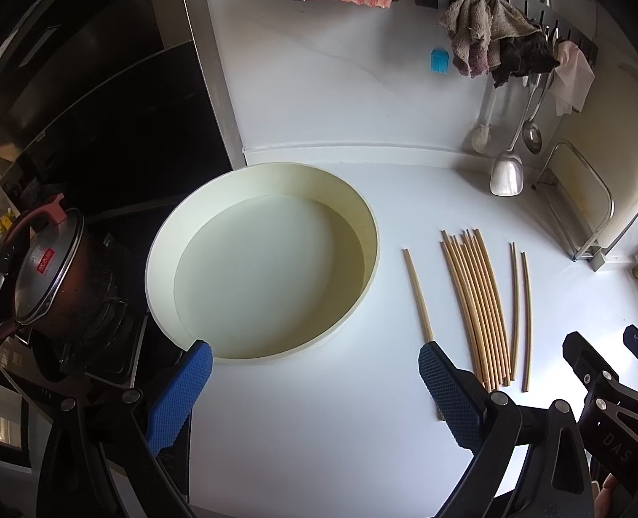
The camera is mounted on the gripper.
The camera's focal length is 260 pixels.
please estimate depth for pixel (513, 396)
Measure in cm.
22.4 cm
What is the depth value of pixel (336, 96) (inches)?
15.2 in
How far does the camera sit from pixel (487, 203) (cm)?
41.7 cm
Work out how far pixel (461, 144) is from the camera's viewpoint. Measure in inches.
17.3 in
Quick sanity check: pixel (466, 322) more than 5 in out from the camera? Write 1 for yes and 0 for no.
1
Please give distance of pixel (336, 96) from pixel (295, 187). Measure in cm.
18.4 cm
